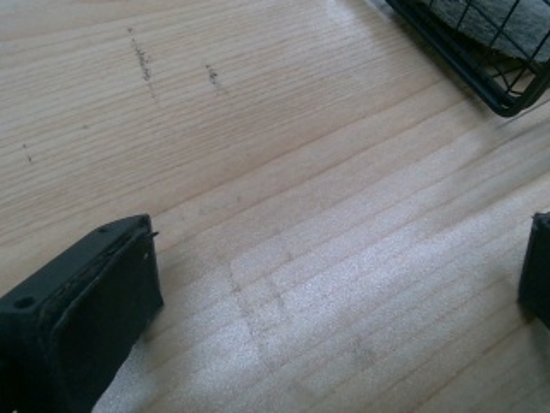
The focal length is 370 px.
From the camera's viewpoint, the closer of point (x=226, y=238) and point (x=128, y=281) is point (x=128, y=281).
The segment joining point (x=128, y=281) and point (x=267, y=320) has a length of 3.7 cm.
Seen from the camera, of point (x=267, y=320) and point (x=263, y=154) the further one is point (x=263, y=154).
